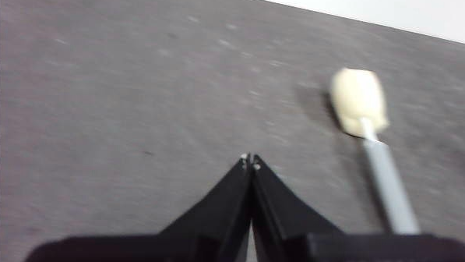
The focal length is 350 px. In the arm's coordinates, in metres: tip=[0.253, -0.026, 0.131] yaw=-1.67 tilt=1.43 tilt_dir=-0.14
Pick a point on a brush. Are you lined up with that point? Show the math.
Brush: at (368, 134)
Where the gripper would land if it went straight down: below the image
Error right in the image ~ 0.156 m
Error up in the image ~ 0.206 m
Image right, in the arm's axes = (cos(yaw), sin(yaw)) = (cos(-1.67), sin(-1.67)) = (-0.099, -0.995)
Image up, in the arm's axes = (-sin(yaw), cos(yaw)) = (0.995, -0.099)
Move = error right * image right + error up * image up = 0.156 * (-0.099, -0.995) + 0.206 * (0.995, -0.099) = (0.190, -0.176) m
Goal = tip + move = (0.253, -0.026) + (0.190, -0.176) = (0.443, -0.202) m
Length of the move = sqrt(0.190**2 + (-0.176)**2) = 0.259 m
Lined up (within 0.02 m)? 0.259 >= 0.02, so no
